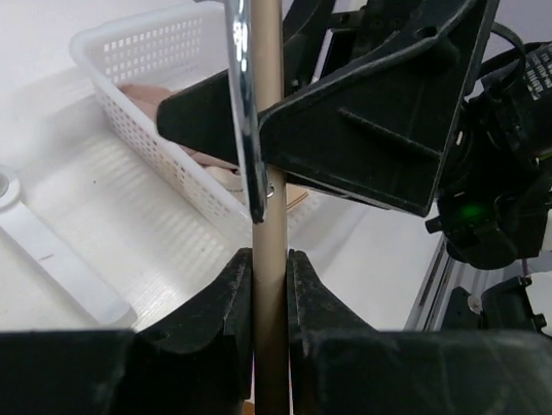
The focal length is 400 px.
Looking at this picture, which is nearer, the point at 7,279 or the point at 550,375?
the point at 550,375

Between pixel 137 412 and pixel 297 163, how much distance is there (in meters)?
0.091

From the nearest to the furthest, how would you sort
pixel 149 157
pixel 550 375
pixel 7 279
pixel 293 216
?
1. pixel 550 375
2. pixel 7 279
3. pixel 149 157
4. pixel 293 216

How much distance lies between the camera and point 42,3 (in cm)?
57.5

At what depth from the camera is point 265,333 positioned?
116mm

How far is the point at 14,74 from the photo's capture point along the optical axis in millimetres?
488

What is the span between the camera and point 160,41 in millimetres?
512

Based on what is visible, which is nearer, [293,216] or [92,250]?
[92,250]

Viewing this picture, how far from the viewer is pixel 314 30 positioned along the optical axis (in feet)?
0.660

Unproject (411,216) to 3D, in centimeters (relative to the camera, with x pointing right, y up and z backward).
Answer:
(22.3, -1.5, -65.5)

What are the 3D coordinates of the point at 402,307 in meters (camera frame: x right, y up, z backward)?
(0.172, -0.136, -0.540)

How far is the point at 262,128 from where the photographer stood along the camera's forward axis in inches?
4.62

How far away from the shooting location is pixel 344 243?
0.560 meters

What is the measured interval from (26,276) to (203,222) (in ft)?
0.608

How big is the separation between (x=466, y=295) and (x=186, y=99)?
564 millimetres

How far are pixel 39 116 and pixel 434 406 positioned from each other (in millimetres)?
537

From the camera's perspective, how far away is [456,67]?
0.149 metres

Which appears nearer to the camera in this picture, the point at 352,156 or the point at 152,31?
the point at 352,156

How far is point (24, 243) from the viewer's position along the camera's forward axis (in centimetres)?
36.9

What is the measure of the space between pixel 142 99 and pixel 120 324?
28.1cm

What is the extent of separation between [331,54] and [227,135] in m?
0.087

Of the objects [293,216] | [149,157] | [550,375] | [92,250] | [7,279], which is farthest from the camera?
[293,216]

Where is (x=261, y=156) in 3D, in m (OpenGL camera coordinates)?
(-0.004, 0.015, -0.116)
